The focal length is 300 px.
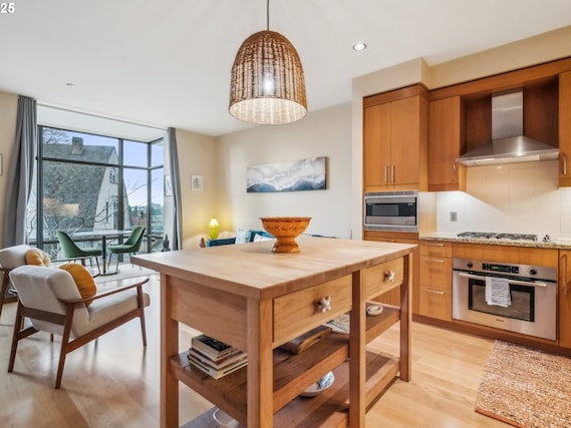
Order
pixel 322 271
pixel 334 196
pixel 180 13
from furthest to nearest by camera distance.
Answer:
pixel 334 196 → pixel 180 13 → pixel 322 271

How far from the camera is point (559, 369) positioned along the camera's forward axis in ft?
7.08

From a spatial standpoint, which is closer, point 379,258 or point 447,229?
point 379,258

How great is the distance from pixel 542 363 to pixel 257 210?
4344mm

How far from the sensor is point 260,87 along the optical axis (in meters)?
1.44

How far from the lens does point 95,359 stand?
2.37m

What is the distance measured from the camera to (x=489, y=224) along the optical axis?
10.2 feet

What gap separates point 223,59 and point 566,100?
10.4ft

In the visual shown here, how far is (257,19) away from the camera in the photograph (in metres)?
2.42

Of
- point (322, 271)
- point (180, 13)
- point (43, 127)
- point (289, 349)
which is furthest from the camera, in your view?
point (43, 127)

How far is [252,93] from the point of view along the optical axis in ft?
4.74

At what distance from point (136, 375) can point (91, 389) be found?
0.89 feet

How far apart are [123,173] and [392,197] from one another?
18.5ft

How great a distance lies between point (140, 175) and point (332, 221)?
4604 mm

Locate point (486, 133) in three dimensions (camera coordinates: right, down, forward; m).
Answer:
(2.14, -0.86, 3.12)

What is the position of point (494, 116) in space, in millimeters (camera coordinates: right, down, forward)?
(2116, -986, 2960)

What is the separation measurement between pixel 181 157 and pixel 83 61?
9.19 ft

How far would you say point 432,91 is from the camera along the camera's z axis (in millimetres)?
3147

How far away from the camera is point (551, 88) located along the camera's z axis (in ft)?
9.09

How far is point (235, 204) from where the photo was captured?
598 centimetres

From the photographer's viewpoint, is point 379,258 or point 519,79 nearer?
point 379,258

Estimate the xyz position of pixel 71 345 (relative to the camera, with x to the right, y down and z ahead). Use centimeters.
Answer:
(-144, 88, 201)

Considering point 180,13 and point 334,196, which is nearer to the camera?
point 180,13
